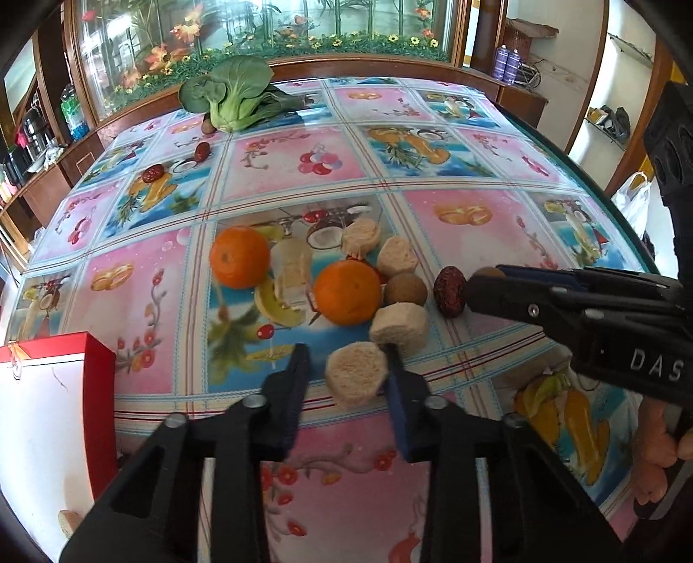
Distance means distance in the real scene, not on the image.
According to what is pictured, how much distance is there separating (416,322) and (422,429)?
53 mm

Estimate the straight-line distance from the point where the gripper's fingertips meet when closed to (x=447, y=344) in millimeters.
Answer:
56

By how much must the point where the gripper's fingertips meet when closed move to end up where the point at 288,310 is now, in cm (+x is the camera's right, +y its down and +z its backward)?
(-3.0, -2.1, -1.3)

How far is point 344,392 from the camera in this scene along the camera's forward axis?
0.098 meters

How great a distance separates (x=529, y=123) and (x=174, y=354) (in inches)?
71.96

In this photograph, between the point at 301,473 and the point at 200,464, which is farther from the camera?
the point at 301,473

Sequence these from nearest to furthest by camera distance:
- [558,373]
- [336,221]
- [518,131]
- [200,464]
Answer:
[200,464]
[558,373]
[336,221]
[518,131]

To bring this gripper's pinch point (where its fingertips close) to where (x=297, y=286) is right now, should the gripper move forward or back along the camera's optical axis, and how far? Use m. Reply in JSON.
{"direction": "forward", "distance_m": 0.022}

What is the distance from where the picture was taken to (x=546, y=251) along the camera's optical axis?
6.88 inches

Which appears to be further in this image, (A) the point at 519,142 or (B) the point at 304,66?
(B) the point at 304,66

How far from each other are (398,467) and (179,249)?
0.641ft

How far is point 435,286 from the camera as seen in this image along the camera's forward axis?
143 millimetres

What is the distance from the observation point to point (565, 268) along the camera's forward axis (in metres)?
0.166

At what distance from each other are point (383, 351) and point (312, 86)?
45.1 cm

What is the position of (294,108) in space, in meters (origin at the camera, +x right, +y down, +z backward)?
(-0.064, -0.232, -0.288)

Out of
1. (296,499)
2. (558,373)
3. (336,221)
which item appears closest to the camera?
(296,499)

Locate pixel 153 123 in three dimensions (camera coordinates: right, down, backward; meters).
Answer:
(-0.370, -0.316, -0.347)

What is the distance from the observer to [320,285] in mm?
125

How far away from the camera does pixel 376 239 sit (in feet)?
0.509

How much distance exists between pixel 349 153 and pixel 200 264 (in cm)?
17.2

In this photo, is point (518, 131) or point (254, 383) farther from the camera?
point (518, 131)

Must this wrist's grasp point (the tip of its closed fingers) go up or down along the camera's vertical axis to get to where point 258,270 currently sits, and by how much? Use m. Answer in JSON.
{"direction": "up", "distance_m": 0.043}

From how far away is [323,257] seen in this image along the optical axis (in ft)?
0.540

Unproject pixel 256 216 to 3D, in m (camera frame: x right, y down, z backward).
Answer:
(-0.064, -0.051, -0.185)

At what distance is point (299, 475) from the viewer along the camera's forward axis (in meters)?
0.096

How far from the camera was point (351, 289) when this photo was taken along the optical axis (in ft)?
0.400

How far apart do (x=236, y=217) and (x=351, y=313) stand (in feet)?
0.404
